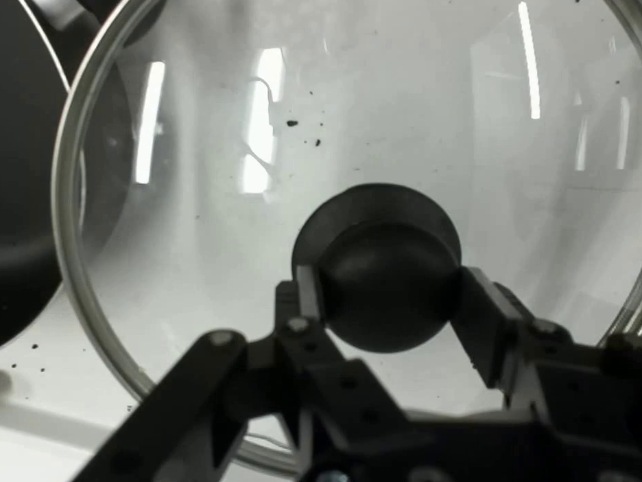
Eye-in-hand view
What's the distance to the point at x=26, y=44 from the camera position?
30.8 centimeters

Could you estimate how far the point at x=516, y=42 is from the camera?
30.6 centimeters

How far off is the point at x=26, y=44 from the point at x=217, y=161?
13.8 centimeters

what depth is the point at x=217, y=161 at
33.2 centimeters

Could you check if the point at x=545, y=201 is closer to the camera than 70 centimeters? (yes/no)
yes

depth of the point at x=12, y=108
31.9 centimeters

